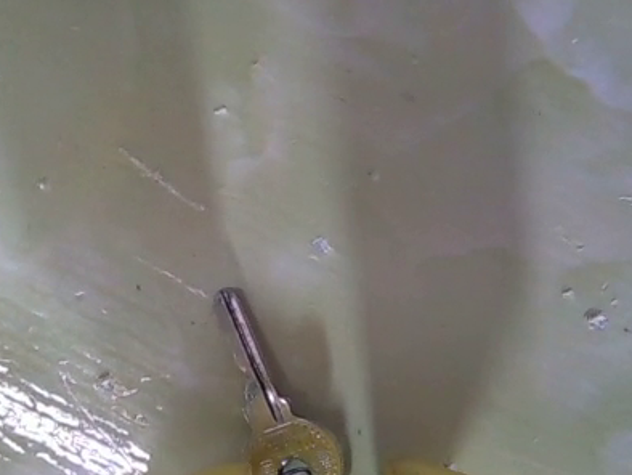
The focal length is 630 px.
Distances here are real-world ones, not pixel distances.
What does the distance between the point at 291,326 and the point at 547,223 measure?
0.136 ft

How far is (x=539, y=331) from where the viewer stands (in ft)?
0.31

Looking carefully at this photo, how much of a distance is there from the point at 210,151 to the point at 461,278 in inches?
1.68

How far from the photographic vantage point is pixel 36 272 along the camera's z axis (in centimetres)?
9.7

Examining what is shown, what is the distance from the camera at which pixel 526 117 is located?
0.309 feet

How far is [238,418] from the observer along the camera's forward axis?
9.5 centimetres

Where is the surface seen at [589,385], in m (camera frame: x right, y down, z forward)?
(0.041, 0.022, 0.093)

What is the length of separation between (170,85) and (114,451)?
5.7cm

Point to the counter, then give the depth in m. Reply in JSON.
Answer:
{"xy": [560, 100], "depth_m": 0.094}

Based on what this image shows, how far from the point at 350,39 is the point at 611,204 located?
0.05 meters

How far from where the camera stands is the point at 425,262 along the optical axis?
0.309 ft

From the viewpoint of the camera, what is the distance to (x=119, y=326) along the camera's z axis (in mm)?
96

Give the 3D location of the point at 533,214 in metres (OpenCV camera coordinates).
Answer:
(0.032, -0.003, 0.094)

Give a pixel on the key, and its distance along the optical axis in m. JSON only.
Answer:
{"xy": [273, 406], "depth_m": 0.094}

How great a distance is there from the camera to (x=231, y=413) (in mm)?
95

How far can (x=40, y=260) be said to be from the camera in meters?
0.10
